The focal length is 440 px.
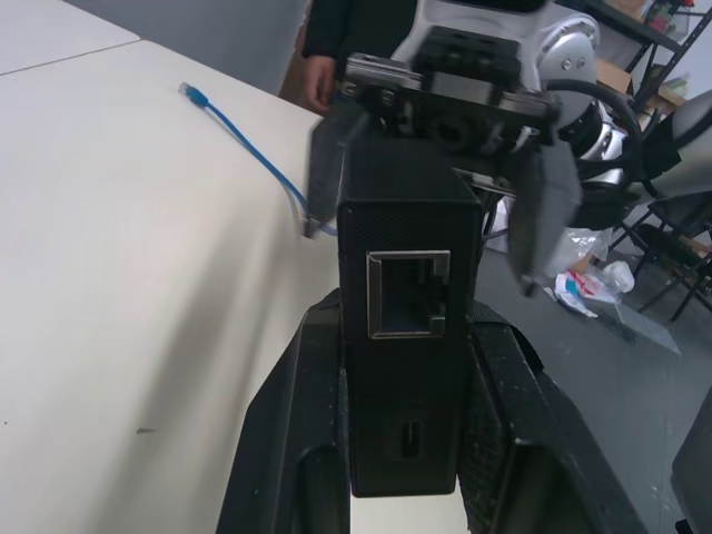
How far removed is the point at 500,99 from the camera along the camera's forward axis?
0.139 meters

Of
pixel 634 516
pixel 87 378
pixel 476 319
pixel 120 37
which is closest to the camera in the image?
pixel 634 516

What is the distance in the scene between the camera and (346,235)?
6.7 cm

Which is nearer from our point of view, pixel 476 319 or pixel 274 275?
pixel 476 319

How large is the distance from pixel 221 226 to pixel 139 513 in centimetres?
18.7

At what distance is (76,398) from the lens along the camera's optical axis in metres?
0.174

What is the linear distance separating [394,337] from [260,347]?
177 millimetres

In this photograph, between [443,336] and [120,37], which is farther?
[120,37]

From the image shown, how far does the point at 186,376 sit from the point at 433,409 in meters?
0.161

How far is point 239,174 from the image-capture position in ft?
1.214

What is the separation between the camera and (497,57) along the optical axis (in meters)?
0.140

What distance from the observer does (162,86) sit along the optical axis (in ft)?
1.467

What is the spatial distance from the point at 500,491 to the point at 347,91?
0.135m

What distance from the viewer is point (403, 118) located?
0.499 feet

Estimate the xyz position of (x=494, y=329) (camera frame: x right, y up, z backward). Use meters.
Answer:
(0.024, -0.011, -0.077)

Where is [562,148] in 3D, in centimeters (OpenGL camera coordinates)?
(7.1, 4.1, -15.0)

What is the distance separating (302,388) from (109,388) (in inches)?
6.12

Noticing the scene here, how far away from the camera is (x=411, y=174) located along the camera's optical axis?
3.04 inches

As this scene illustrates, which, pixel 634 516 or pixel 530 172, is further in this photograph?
pixel 530 172

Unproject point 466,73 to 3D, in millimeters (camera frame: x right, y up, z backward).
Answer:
(36, 63, -141)

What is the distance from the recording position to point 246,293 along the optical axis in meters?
0.262

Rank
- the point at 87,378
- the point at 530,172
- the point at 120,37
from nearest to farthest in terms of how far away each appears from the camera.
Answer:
the point at 530,172, the point at 87,378, the point at 120,37

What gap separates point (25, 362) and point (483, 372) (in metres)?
0.190
